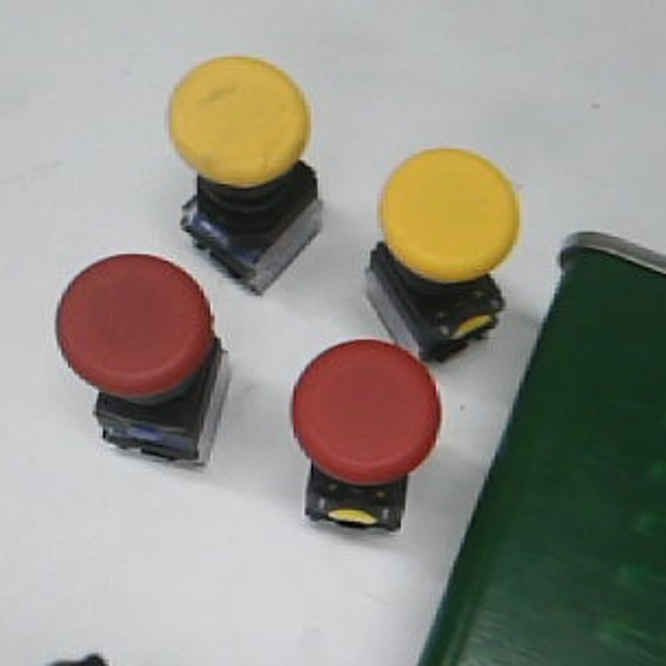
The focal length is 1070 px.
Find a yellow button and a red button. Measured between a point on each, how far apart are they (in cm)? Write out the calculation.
Yellow button: pixel (239, 115), depth ≈ 29.1 cm
Red button: pixel (366, 410), depth ≈ 27.0 cm
Gap in the image plane ≈ 8.8 cm
Depth gap = 29.1 - 27.0 = 2.1 cm
Total distance = sqrt(gap in the image plane^2 + depth gap^2) = sqrt(8.8^2 + 2.1^2) = 9.0 cm
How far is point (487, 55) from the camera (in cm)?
39.0
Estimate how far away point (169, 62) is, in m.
0.38
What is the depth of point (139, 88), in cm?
37.2
